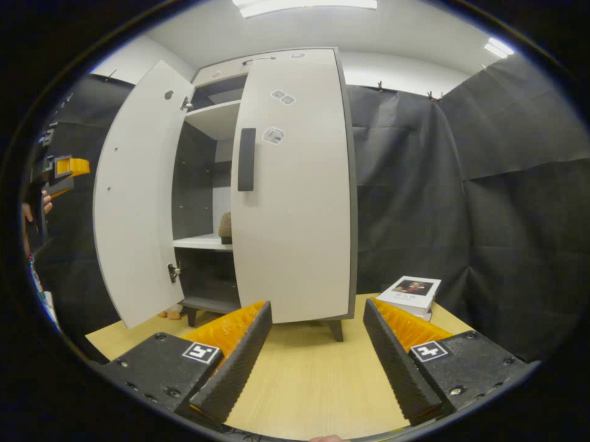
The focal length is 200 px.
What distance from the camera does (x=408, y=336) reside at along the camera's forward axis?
8.0cm

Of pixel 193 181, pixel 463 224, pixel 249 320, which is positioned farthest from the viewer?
pixel 463 224

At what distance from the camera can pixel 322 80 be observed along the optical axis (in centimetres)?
39.3

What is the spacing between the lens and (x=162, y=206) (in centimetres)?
44.2

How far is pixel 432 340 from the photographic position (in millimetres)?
67

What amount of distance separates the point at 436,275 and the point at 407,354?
1.119 meters

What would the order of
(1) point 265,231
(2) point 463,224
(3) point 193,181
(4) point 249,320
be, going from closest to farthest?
(4) point 249,320, (1) point 265,231, (3) point 193,181, (2) point 463,224

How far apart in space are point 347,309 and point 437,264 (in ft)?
2.606

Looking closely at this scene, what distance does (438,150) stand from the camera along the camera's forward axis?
2.645ft

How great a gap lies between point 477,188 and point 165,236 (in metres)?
1.321

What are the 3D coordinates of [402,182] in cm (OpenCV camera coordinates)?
(53.8, -22.6, 87.4)

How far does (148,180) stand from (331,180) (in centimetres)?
44.6

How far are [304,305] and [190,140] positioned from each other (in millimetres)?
654

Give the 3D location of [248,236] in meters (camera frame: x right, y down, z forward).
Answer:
(-0.095, 0.034, 0.393)

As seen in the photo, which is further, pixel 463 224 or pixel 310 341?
pixel 463 224

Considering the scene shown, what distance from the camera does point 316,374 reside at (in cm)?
30.1

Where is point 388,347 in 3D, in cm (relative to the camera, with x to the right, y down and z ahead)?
(5.0, 7.9, 7.8)

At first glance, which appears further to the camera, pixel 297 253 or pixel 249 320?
pixel 297 253

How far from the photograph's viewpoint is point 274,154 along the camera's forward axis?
15.68 inches

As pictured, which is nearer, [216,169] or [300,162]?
[300,162]

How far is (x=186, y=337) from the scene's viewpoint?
0.261 feet

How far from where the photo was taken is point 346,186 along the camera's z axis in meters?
0.410

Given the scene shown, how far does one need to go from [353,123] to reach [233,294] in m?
1.022
